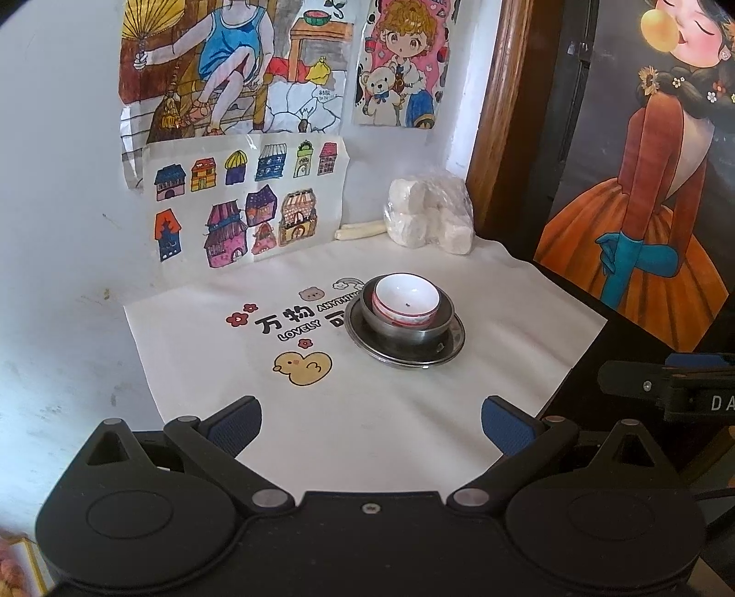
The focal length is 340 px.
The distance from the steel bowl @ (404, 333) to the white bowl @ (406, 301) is 5 cm.
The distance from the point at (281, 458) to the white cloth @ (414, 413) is 16 cm.
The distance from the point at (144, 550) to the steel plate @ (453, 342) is 44 cm.
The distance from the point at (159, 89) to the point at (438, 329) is 49 cm.
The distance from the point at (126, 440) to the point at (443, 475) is 32 cm.
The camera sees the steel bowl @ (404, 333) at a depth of 42 cm.
